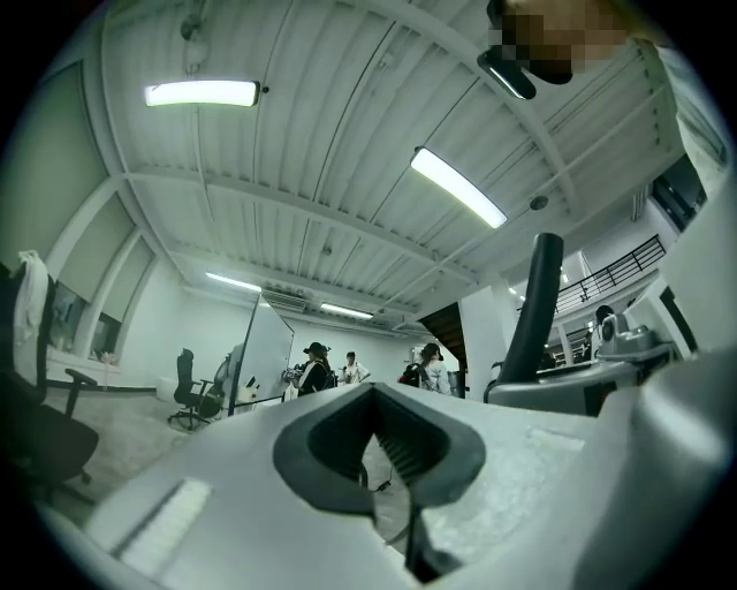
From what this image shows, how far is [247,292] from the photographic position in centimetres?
344.7

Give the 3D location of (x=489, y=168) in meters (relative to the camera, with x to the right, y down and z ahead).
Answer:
(1.147, -1.220, 1.252)

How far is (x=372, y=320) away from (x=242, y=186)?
3899 mm

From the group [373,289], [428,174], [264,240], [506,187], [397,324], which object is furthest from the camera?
[397,324]

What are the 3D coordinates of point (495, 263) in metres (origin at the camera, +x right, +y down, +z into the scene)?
(1.981, -0.511, 2.382)

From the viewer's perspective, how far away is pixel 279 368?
170.4 centimetres

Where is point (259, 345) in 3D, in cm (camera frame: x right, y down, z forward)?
(-91.8, 41.2, 127.1)

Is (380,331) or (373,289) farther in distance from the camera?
(380,331)

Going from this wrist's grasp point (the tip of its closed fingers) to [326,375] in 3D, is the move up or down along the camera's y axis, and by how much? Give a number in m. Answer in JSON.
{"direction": "down", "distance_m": 0.836}

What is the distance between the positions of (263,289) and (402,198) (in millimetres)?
3047

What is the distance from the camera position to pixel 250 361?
111.5cm

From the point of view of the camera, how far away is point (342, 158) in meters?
1.344

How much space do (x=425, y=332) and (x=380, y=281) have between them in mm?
2379

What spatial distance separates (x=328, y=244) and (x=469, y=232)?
1.915m

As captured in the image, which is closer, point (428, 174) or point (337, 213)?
point (428, 174)

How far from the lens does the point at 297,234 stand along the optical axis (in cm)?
220.9

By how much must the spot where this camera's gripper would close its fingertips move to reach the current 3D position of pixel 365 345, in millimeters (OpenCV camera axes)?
(-139, 1283, 4452)

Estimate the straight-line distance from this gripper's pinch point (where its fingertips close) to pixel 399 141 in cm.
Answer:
175.4

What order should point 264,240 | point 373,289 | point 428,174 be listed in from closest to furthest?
point 428,174, point 264,240, point 373,289

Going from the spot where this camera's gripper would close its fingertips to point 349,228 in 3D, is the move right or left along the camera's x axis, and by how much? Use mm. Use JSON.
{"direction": "left", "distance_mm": 242}

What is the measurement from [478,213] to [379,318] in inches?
132.14

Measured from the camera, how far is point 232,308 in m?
3.349

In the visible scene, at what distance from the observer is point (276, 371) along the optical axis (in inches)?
64.23

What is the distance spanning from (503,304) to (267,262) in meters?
3.834

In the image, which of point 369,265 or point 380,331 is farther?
point 380,331

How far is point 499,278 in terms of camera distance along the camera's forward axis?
228.3 cm

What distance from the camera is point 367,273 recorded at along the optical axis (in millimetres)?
2990
